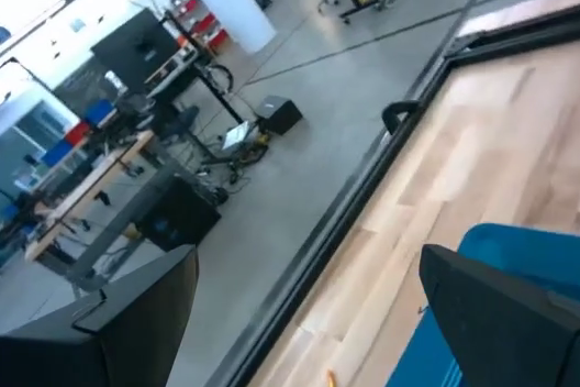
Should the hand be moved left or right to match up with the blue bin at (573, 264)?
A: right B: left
A
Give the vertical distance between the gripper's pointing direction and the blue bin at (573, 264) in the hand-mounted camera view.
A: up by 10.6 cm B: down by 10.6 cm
B
